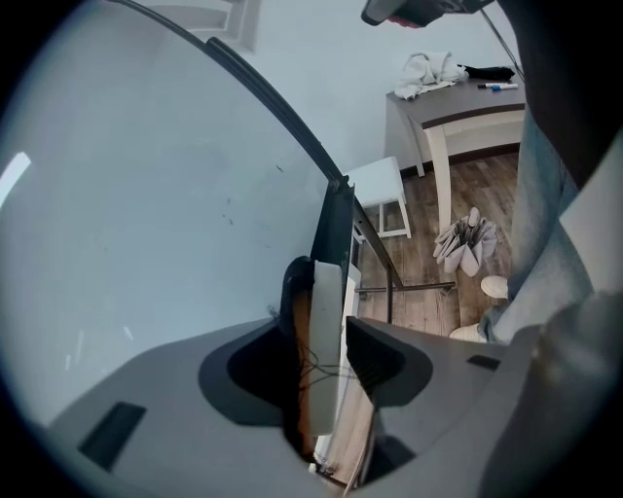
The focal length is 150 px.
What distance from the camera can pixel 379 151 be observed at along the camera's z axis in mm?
1038

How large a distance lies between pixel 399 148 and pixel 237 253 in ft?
4.663

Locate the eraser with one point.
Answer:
[326,336]

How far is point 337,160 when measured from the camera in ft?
3.737

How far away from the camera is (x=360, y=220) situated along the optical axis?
352 millimetres

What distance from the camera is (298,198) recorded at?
0.568 feet

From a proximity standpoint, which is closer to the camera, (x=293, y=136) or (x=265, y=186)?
(x=265, y=186)

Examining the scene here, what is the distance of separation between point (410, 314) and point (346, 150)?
4.198 feet

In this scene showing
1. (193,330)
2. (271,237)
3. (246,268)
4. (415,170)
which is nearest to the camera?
(193,330)

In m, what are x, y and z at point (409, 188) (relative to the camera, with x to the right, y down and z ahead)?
(0.835, -0.530, 1.121)

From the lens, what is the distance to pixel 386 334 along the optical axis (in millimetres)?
64

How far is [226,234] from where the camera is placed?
0.327ft

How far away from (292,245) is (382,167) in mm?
949

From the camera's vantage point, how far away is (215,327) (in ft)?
0.264

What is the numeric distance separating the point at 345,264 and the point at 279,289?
70mm

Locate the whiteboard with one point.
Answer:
(147, 195)

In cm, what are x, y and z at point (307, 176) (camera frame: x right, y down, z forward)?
(-1.1, -10.2, 19.7)

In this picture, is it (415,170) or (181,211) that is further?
(415,170)

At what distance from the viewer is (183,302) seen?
0.069m
